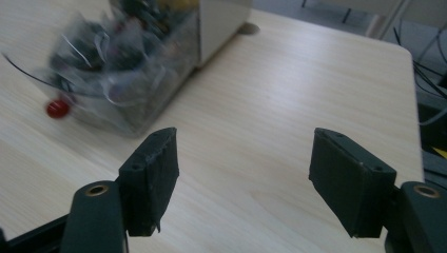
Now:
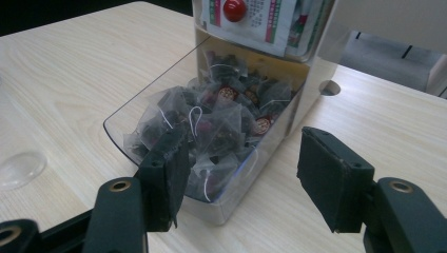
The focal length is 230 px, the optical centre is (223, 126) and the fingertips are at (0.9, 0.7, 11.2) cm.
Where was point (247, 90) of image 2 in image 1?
[158, 21]
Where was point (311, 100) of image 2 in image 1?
[223, 33]
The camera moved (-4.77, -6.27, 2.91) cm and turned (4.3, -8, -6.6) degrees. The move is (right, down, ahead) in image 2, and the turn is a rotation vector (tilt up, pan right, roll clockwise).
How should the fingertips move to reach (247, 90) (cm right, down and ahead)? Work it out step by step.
In image 1: (158, 21)
Lens distortion: small
Without the rotation = (158, 21) rotated by (-4.3, 8, 6.6) degrees = (204, 39)
Disparity in y = 39 − 90 = -51 px
Pixels from centre = 39 − 126 = -87 px
Depth = (focal length × move down − pixels from centre × move ahead) ÷ disparity = (230 × (-6.27) − (-87) × 2.91) ÷ (-51) = (-1442.1 − (-253.17)) ÷ (-51) = -1188.93 ÷ (-51) = 23.3 cm
Right of the camera = (x − centre x) × depth ÷ focal length = (247 − 223) × 23.3 ÷ 230 = 2.4 cm
Down from the camera = (y − centre y) × depth ÷ focal length = (90 − 126) × 23.3 ÷ 230 = -3.6 cm
From the fingertips = (right, down, depth) − fingertips = (2.4, -3.6, 23.3) − (0.9, 0.7, 11.2) = (1.5, -4.3, 12.1) cm
Between the fingers? no
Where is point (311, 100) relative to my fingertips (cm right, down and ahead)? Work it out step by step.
In image 1: (223, 33)
Lens distortion: small
Without the rotation = (223, 33) rotated by (-4.3, 8, 6.6) degrees = (264, 54)
Disparity in x = 264 − 311 = -47 px
Pixels from centre = 264 − 223 = 41 px
Depth = (focal length × move right − pixels from centre × move ahead) ÷ disparity = (230 × (-4.77) − 41 × 2.91) ÷ (-47) = (-1097.1 − 119.31) ÷ (-47) = -1216.41 ÷ (-47) = 25.9 cm
Right of the camera = (x − centre x) × depth ÷ focal length = (311 − 223) × 25.9 ÷ 230 = 9.9 cm
Down from the camera = (y − centre y) × depth ÷ focal length = (100 − 126) × 25.9 ÷ 230 = -2.9 cm
From the fingertips = (right, down, depth) − fingertips = (9.9, -2.9, 25.9) − (0.9, 0.7, 11.2) = (9.0, -3.6, 14.7) cm
Between the fingers? no
